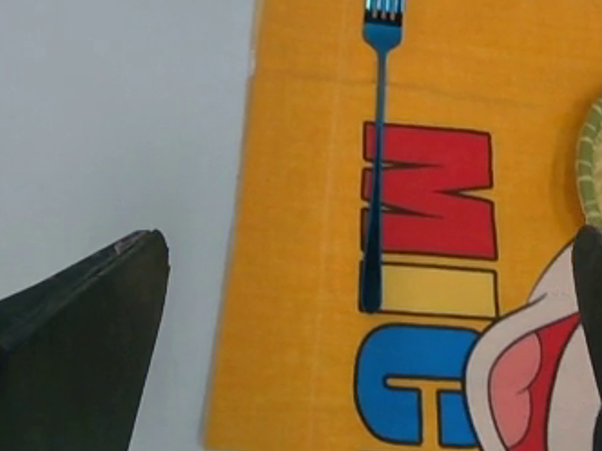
From where this photo was taken, how far away is the fork at (378, 147)?

39.0 cm.

Find the distance between the point at (84, 403) and the camera.

11.5 cm.

Taking 70 cm as the threshold, is the point at (160, 176) beyond it from the camera?

No.

What depth would a depth sensor at the camera report for the point at (124, 107)?

38.5 cm.

what's the gap in depth from the point at (417, 404) to the point at (512, 125)

5.3 cm.

